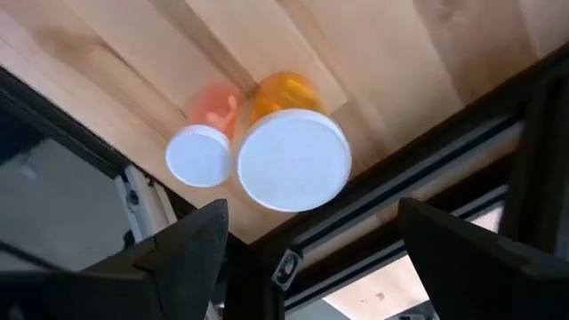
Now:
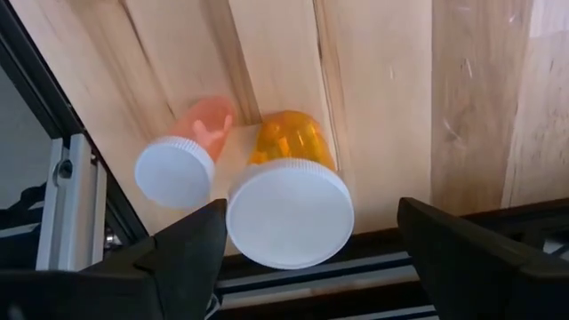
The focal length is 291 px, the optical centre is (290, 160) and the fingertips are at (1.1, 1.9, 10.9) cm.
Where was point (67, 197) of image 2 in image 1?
[144, 218]
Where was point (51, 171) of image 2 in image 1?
[124, 204]
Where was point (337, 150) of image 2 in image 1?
[339, 83]
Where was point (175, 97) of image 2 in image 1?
[180, 101]
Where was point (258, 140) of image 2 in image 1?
[254, 106]
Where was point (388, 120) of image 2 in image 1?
[373, 31]
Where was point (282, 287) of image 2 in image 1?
[346, 225]
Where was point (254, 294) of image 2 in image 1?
[327, 239]
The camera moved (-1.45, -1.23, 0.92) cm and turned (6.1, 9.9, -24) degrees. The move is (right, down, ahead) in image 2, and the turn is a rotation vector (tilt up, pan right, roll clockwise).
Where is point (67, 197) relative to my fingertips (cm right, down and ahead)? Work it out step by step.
Same point in image 1: (144, 218)
Lens distortion: small, but the shift is too small to rely on once the turn is undone
Depth by eye: about 14.8 cm
Right of the camera: about -11.5 cm
Down from the camera: about 1.9 cm
From the fingertips = (right, down, depth) - fingertips = (-11.5, 1.9, 14.8) - (1.1, 1.9, 10.9) = (-12.6, 0.0, 3.9) cm
Between the fingers? no
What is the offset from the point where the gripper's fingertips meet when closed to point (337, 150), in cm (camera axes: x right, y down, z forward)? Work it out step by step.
Same point in image 1: (339, 83)
Lens distortion: small
Without the rotation = (339, 83) rotated by (-6.1, -9.9, 24) degrees = (309, 131)
Disparity in x = 309 - 337 = -28 px
Pixels from centre = 309 - 290 = 19 px
Depth = (focal length * move right - pixels from centre * move ahead) / disparity = (291 * (-1.45) - 19 * 0.92) / (-28) = (-421.95 - 17.48) / (-28) = -439.43 / (-28) = 15.7 cm
Right of the camera = (x - centre x) * depth / focal length = (337 - 290) * 15.7 / 291 = 2.5 cm
Down from the camera = (y - centre y) * depth / focal length = (150 - 160) * 15.7 / 291 = -0.5 cm
From the fingertips = (right, down, depth) - fingertips = (2.5, -0.5, 15.7) - (1.1, 1.9, 10.9) = (1.4, -2.4, 4.8) cm
Between the fingers? no
